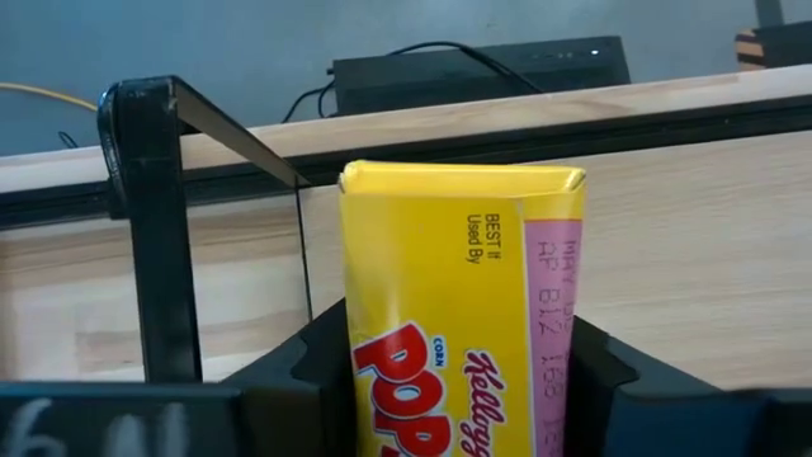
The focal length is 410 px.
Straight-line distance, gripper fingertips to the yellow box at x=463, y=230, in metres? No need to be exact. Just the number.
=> 0.05
